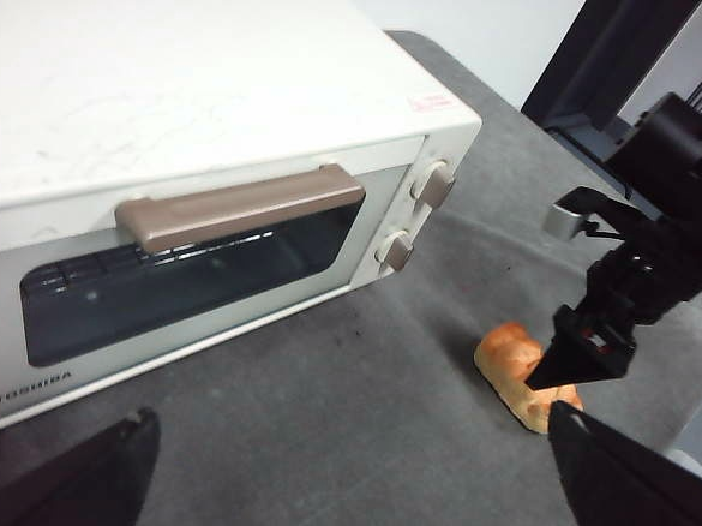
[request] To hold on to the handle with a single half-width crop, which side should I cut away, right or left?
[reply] right
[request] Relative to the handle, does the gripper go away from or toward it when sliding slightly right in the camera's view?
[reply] away from
